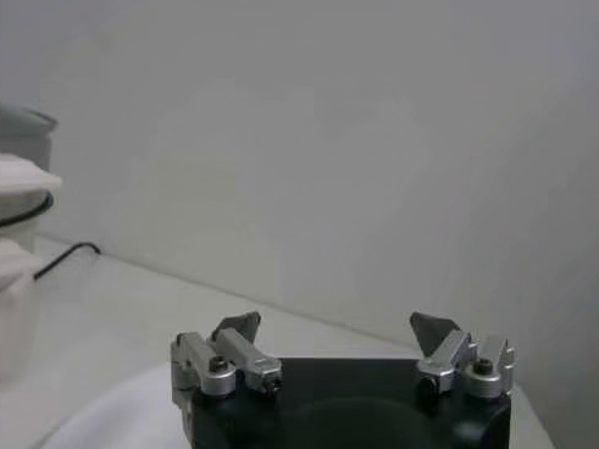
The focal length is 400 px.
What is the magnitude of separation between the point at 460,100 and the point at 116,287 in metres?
0.519

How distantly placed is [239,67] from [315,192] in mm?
203

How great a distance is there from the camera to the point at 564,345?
1.686ft

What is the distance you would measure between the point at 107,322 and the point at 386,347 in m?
0.356

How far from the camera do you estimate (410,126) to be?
0.516 metres

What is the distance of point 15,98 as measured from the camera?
66.0 centimetres

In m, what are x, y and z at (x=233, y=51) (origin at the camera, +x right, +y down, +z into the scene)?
(-0.091, -0.240, 0.561)

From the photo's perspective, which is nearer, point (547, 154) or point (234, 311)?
point (547, 154)

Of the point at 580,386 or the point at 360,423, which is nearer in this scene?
the point at 360,423

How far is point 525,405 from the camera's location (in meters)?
0.467

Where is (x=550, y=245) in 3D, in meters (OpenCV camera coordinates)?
(0.324, 0.027, 0.497)

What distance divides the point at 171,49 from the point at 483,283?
548mm

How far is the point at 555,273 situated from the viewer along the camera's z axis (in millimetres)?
501

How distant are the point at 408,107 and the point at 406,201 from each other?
0.123 metres

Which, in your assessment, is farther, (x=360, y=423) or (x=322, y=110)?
(x=322, y=110)

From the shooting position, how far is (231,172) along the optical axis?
1.929 feet

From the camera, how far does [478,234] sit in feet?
1.696

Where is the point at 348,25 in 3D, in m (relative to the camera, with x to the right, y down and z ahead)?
(0.064, -0.260, 0.517)

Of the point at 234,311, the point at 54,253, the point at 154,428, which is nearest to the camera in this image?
the point at 154,428

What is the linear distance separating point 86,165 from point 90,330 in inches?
12.15

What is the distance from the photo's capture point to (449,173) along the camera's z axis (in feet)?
1.686

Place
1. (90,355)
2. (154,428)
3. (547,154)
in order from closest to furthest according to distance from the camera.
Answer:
(154,428)
(90,355)
(547,154)

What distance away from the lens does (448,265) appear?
533 mm
